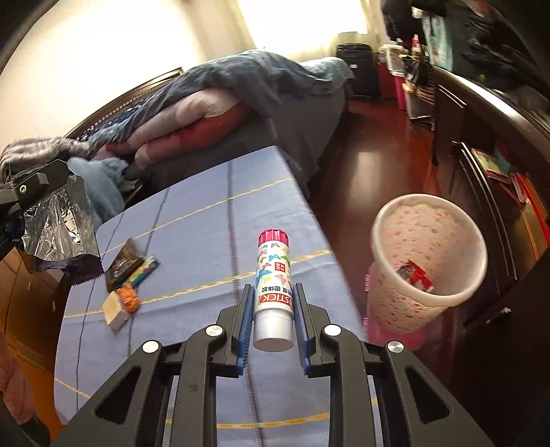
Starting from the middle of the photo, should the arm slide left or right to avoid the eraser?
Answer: Right
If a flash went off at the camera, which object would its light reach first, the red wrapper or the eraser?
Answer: The eraser
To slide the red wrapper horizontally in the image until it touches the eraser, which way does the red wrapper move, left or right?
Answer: Left
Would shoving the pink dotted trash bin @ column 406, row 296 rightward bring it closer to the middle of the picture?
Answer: No
